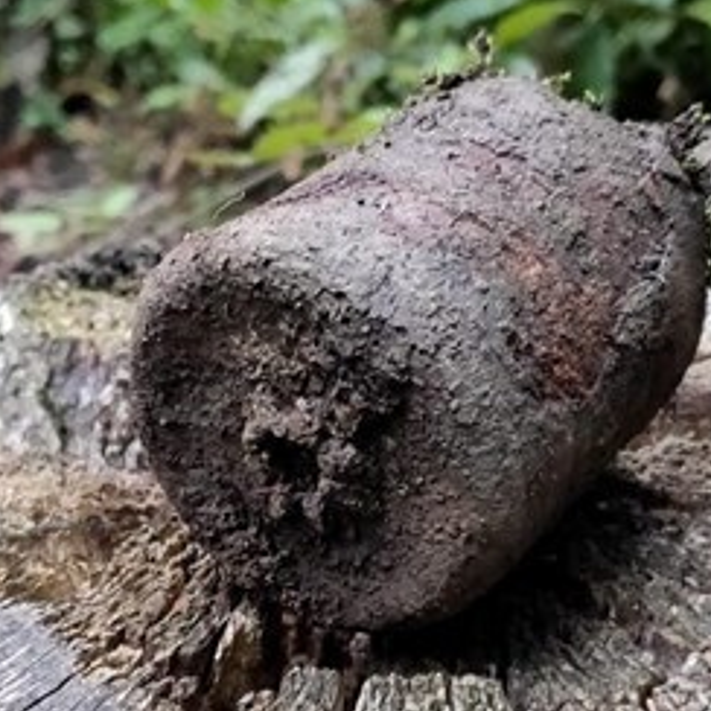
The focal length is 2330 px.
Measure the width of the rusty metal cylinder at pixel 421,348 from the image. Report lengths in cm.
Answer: 7.4 centimetres.
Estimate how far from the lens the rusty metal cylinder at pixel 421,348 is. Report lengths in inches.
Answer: 15.5 inches.
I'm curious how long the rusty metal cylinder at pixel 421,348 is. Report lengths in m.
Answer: 0.110 metres.
